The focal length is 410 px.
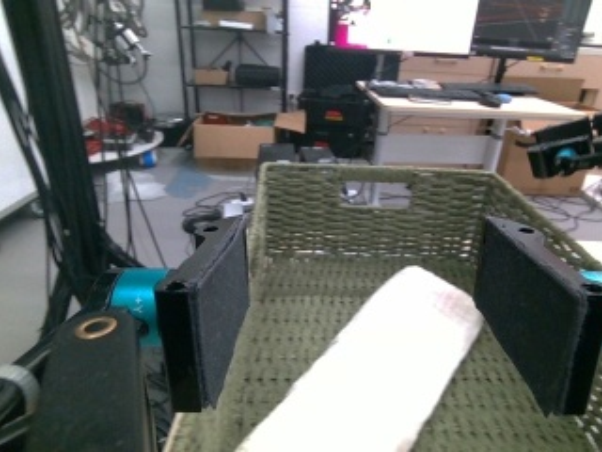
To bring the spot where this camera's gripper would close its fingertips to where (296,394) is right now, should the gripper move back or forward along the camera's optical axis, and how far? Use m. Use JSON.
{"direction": "forward", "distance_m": 0.171}

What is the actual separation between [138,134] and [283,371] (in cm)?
279.5

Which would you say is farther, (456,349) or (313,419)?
(456,349)

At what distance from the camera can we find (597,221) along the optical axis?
2136 millimetres

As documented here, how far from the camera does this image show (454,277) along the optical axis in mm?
456

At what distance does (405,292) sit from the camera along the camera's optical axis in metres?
0.387

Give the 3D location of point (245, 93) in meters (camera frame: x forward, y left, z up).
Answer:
(3.128, 0.417, 1.007)

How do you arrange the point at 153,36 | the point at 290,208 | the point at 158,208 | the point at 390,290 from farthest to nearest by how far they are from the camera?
the point at 153,36
the point at 158,208
the point at 290,208
the point at 390,290

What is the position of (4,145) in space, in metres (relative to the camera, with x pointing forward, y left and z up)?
(1.864, 1.303, 0.352)

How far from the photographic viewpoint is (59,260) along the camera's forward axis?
1.126 metres

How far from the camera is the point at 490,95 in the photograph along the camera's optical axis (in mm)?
1666

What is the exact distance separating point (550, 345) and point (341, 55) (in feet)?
9.885

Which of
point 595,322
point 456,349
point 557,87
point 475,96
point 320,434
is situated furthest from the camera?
point 557,87

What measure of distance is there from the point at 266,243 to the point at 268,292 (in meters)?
0.068

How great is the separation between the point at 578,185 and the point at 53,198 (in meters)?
2.707

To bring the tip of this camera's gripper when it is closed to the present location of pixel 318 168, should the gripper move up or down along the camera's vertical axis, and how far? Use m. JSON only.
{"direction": "up", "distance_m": 0.070}

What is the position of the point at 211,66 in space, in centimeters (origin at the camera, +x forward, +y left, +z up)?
(306.7, 65.9, 118.0)

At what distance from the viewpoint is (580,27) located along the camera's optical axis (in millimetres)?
1701

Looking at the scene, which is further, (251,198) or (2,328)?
(251,198)

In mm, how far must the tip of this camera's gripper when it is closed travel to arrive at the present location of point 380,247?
386

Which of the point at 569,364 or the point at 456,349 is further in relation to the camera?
the point at 456,349

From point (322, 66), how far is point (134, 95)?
55.13 inches

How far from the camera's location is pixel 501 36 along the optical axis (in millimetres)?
1742

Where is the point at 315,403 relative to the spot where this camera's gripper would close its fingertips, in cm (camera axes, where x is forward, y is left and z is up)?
(16.4, 0.6, -11.4)

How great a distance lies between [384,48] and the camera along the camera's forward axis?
172.2cm

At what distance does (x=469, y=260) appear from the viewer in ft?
1.603

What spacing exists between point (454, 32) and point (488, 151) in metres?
0.611
